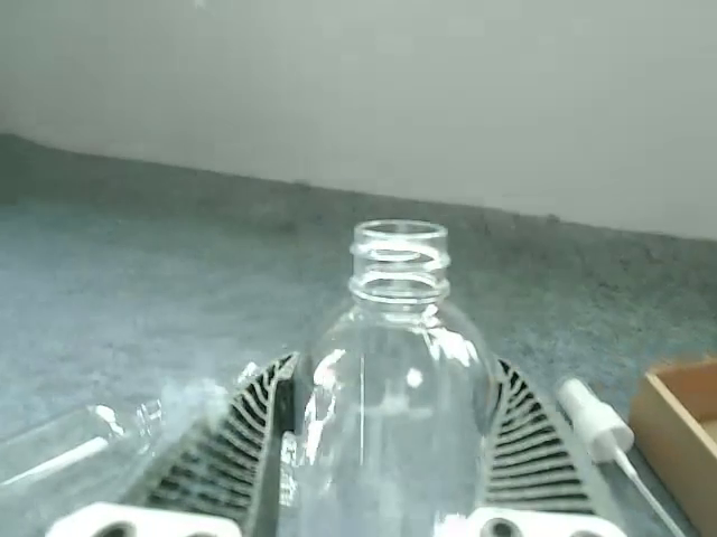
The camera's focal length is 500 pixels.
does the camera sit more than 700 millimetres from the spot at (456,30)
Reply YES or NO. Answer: NO.
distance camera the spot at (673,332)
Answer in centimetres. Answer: 32.4
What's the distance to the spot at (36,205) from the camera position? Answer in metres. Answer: 0.497
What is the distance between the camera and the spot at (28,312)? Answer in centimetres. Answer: 35.4
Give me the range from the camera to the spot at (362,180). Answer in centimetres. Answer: 50.1
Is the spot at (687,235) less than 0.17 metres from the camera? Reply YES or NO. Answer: NO.
